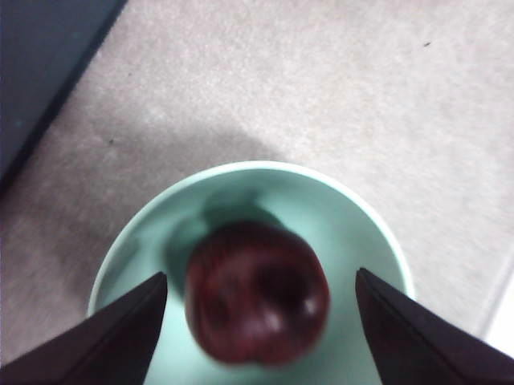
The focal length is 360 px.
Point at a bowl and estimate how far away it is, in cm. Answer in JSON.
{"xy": [293, 196], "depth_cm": 16.2}
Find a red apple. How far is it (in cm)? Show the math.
Location: (258, 297)
Edges: (185, 293), (328, 293)
Size in pixels = 328 - 185 = 143 px
Real size ≈ 5.6 cm
Distance from the camera = focal length × real size / size in pixels = 360 × 5.6 / 143 = 14.1 cm
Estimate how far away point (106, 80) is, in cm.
18.0
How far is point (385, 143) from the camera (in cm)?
20.3
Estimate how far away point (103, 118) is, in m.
0.18
